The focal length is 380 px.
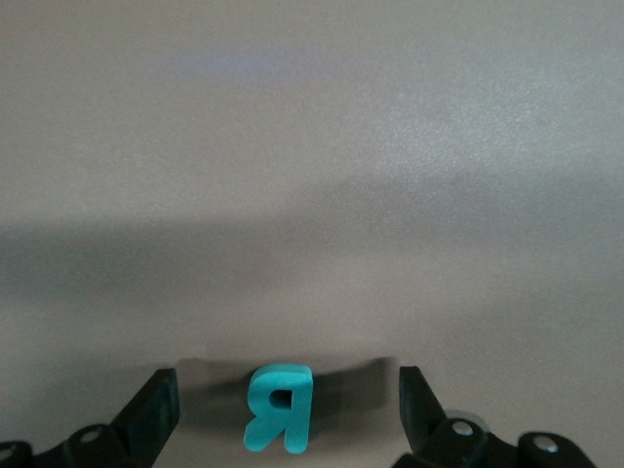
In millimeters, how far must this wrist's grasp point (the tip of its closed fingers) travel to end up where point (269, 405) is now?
20

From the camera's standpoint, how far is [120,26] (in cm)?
13.9

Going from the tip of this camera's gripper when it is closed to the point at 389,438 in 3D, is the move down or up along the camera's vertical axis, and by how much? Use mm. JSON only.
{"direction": "down", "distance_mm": 26}

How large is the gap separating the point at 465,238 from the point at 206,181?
0.105 metres

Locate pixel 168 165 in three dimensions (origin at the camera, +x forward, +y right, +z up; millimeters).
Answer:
(144, -56, 27)

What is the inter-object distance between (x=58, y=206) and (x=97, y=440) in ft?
0.292

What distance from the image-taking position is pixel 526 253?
0.500ft

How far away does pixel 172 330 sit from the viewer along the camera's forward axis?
0.151 m

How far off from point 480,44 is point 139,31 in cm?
12.9

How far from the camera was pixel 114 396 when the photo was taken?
0.153 meters

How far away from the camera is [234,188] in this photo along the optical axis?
14.6 centimetres

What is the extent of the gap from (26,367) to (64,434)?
0.032m

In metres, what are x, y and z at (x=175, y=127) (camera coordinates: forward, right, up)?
(0.143, -0.053, 0.041)

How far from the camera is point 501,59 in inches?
5.69

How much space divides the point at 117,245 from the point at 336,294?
0.088m

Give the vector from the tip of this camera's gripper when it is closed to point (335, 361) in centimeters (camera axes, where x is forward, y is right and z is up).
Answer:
(-1.0, 2.0, 0.8)

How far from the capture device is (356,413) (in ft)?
0.514

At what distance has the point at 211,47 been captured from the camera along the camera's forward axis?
140mm

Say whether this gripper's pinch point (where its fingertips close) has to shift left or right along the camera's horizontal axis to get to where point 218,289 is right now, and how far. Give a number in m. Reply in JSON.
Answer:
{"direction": "left", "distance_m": 0.027}

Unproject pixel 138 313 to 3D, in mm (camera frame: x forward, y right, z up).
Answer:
(150, -70, -31)

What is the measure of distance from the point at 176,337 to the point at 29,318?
5.9 centimetres

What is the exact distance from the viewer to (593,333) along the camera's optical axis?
0.157m
